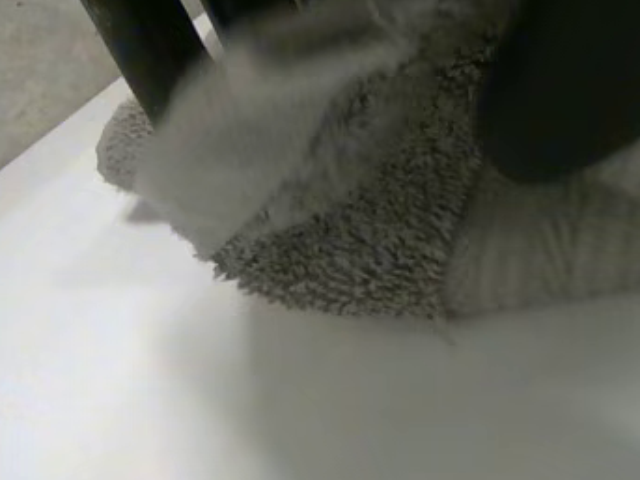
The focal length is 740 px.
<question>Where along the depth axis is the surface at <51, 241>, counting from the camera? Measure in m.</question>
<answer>I'd say 0.358 m.</answer>
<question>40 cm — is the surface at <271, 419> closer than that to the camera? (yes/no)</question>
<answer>yes</answer>
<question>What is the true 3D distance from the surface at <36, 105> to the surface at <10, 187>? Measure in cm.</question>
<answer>The distance is about 11.2 cm.</answer>
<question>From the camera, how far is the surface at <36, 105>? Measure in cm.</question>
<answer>Depth: 59.3 cm.</answer>
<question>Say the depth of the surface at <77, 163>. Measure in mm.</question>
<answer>Depth: 456 mm.</answer>
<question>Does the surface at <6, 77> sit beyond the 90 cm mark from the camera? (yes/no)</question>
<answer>no</answer>
